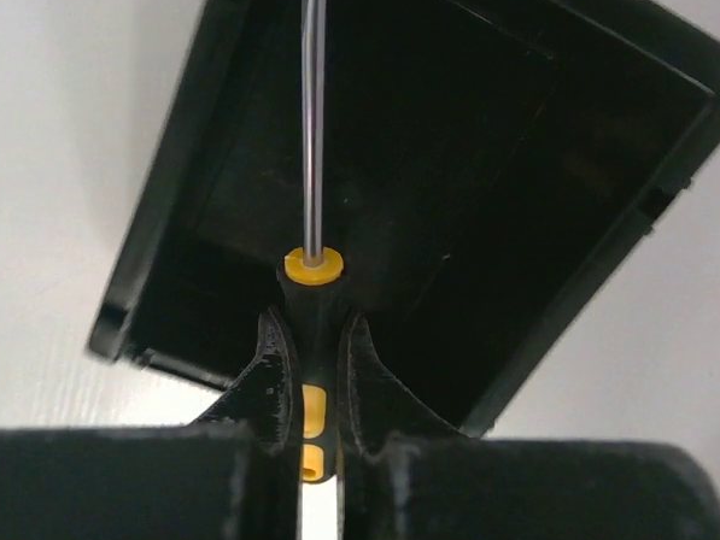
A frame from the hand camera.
Can you see whether the surface at 199,5 or the surface at 410,266 is farther from the camera? -> The surface at 410,266
Which is farther from the spot the photo was taken from, the surface at 285,76 or the surface at 455,241? -> The surface at 455,241
Estimate the camera's range to the surface at 176,124. -> Around 13.9 centimeters
From the viewpoint of this shot, is the surface at 696,417 under 60 centimeters away? (Y/N) -> Y
